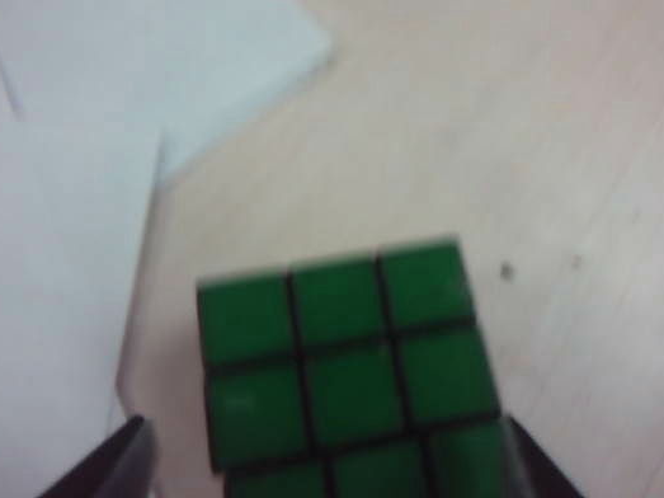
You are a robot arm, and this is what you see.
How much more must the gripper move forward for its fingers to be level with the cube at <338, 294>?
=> About 1.2 inches.
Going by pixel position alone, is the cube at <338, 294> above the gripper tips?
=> Yes.
